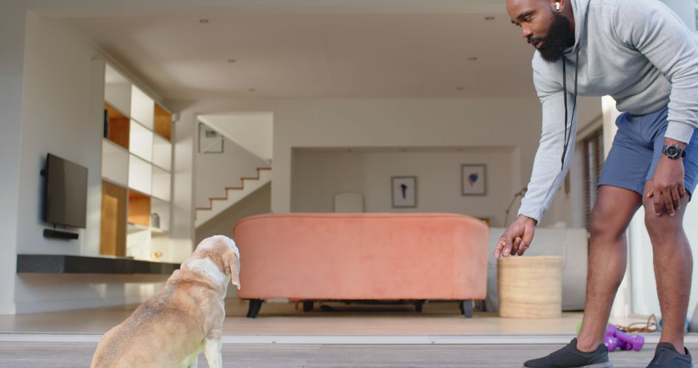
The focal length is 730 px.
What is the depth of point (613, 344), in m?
2.53
